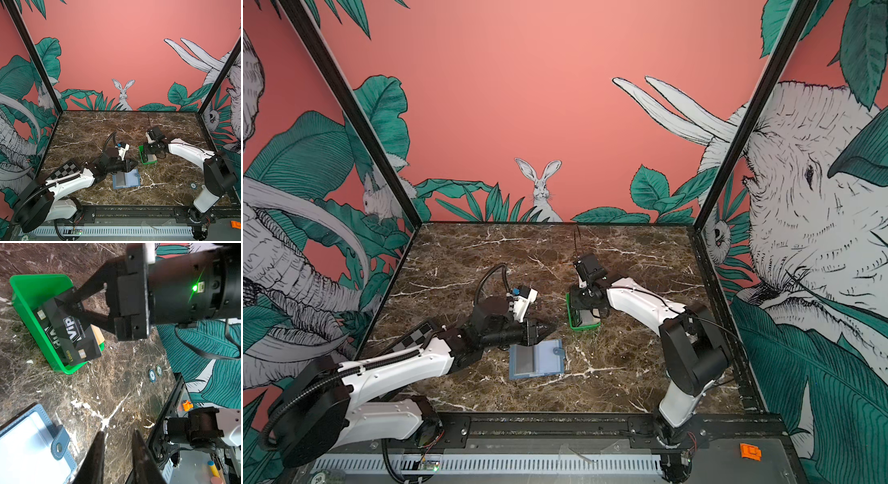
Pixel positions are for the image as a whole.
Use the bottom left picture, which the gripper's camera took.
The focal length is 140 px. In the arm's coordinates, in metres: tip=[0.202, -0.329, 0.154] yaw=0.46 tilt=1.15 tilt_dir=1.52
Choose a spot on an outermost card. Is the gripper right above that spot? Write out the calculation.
Outermost card: pixel (76, 337)
Going straight down, the gripper lands at: (34, 435)
Gap right in the picture ≈ 0.004 m
Gap up in the picture ≈ 0.109 m
Picture right, in the arm's axes = (cos(yaw), sin(yaw)) = (cos(0.46), sin(0.46)) = (0.896, 0.444)
Picture up, in the arm's axes = (-sin(yaw), cos(yaw)) = (-0.444, 0.896)
Move = gap right × picture right + gap up × picture up = 0.004 × (0.896, 0.444) + 0.109 × (-0.444, 0.896) = (-0.045, 0.099) m
Goal = tip + move = (0.202, -0.329) + (-0.045, 0.099) = (0.157, -0.230) m
Length of the move = √((-0.045)² + 0.099²) = 0.109 m
Lined up (within 0.02 m)? 0.109 ≥ 0.02, so no
